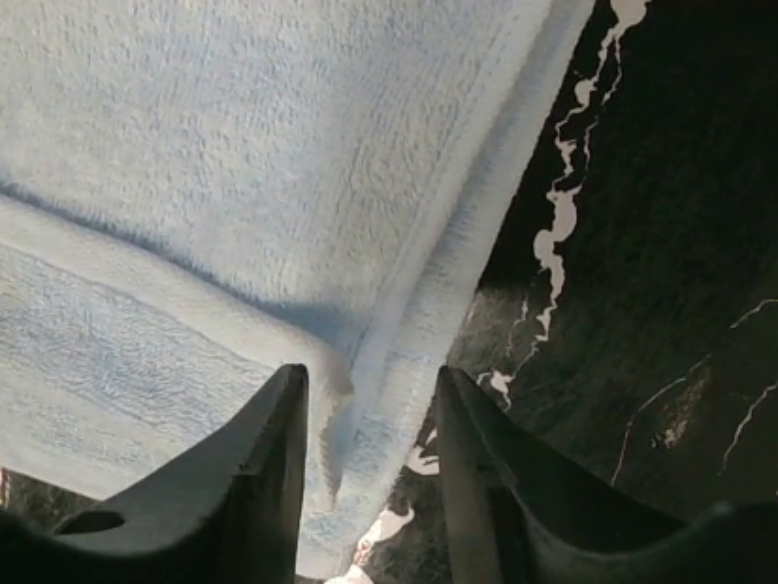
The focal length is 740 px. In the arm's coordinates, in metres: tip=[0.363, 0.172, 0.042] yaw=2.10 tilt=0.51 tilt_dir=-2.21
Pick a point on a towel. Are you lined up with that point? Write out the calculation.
Towel: pixel (155, 117)
Going straight down, the gripper lands at: (396, 323)
Gap right in the picture ≈ -0.055 m
Gap up in the picture ≈ 0.047 m
Picture right, in the arm's axes = (cos(yaw), sin(yaw)) = (cos(2.10), sin(2.10)) = (-0.505, 0.863)
Picture up, in the arm's axes = (-sin(yaw), cos(yaw)) = (-0.863, -0.505)
Move = gap right × picture right + gap up × picture up = -0.055 × (-0.505, 0.863) + 0.047 × (-0.863, -0.505) = (-0.013, -0.071) m
Target = tip + move = (0.363, 0.172) + (-0.013, -0.071) = (0.350, 0.101) m
Length of the move = √((-0.013)² + (-0.071)²) = 0.072 m
Lined up (within 0.02 m)? 0.072 ≥ 0.02, so no
